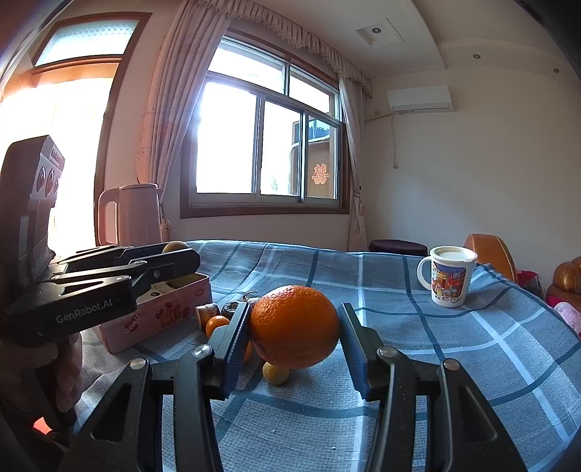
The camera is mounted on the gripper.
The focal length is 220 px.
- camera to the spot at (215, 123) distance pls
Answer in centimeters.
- 132.2 cm
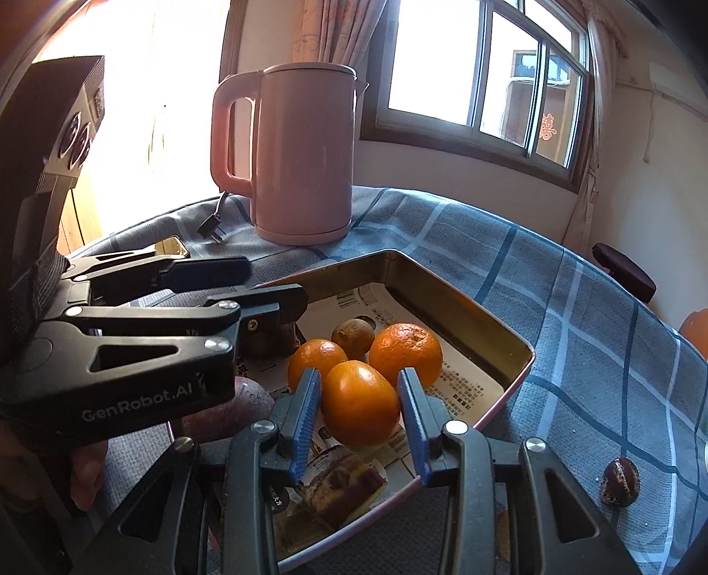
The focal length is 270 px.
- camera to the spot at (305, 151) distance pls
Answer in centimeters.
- 27.3 cm
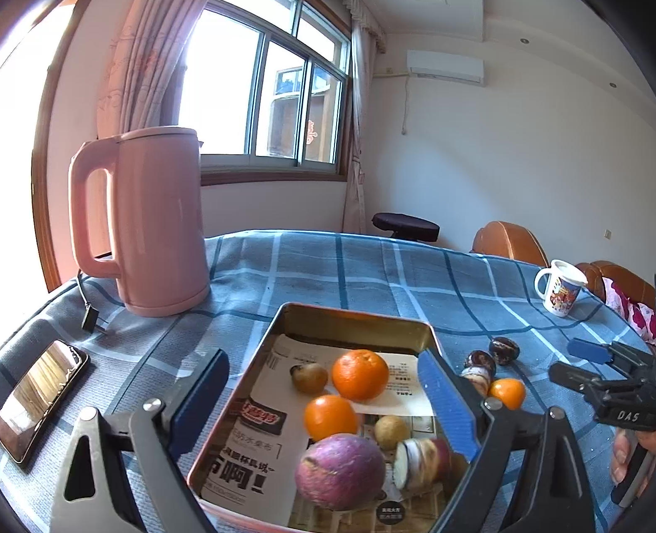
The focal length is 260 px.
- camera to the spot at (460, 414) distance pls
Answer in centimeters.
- 6.7 cm
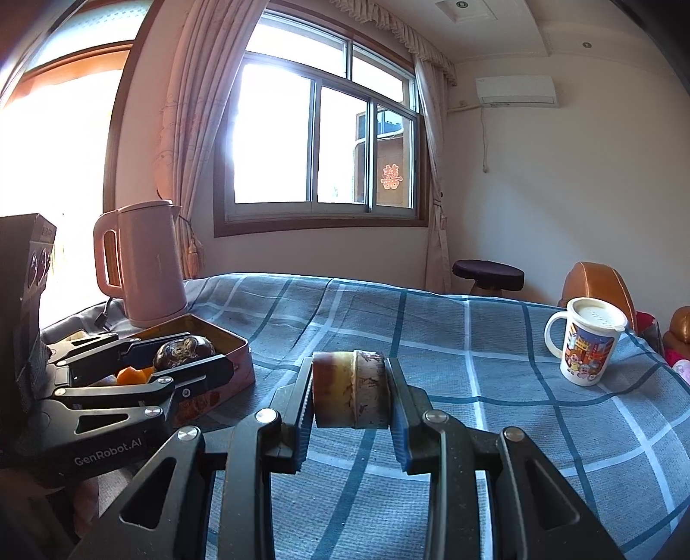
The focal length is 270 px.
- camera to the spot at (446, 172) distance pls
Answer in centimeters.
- 228.5 cm
